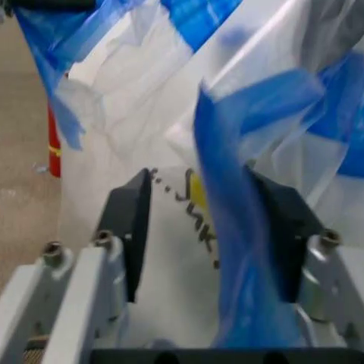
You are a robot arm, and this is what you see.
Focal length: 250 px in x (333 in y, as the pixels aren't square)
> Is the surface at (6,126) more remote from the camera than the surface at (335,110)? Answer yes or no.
Yes
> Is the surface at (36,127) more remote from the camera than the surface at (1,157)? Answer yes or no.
Yes
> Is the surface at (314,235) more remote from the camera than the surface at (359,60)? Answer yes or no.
No
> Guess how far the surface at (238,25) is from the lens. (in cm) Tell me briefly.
It's about 31.1 centimeters away.
